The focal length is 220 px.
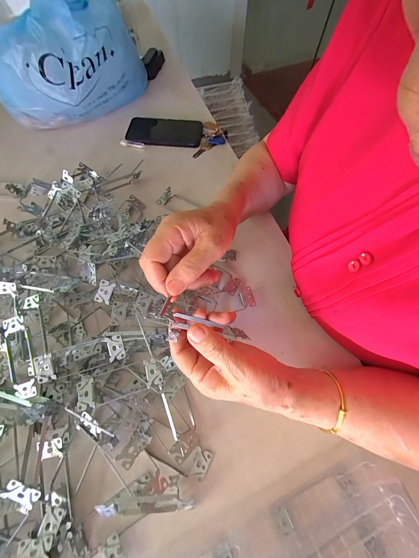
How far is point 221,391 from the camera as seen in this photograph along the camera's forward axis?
22.5 centimetres

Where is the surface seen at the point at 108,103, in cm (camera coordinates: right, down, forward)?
(-23.9, -41.7, 52.1)

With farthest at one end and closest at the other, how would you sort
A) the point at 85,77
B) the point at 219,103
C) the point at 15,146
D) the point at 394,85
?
the point at 219,103 > the point at 15,146 > the point at 85,77 > the point at 394,85

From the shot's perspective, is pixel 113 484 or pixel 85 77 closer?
pixel 113 484

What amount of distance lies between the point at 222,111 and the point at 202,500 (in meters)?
1.147

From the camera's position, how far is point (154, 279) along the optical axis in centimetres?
21.6

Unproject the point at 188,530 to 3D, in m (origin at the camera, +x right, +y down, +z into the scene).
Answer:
(-0.024, 0.290, 0.253)

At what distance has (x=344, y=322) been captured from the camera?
244 mm

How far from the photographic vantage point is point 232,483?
26.8 cm

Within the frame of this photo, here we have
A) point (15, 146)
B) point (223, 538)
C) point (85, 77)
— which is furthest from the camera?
point (15, 146)

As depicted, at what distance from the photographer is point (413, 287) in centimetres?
18.3

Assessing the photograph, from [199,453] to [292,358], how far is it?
0.174m

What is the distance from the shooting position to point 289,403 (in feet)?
0.752

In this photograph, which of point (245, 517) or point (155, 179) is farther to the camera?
point (155, 179)

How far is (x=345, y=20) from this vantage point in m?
0.199

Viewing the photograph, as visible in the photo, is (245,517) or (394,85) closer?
(394,85)

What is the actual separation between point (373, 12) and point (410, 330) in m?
0.268

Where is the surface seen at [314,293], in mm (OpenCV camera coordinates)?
(130, 18, 273)

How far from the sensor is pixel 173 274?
0.217 metres

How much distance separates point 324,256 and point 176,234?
0.170 meters

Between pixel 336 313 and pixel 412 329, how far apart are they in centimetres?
6.5

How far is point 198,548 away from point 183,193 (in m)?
0.518

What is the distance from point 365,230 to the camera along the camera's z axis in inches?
8.49
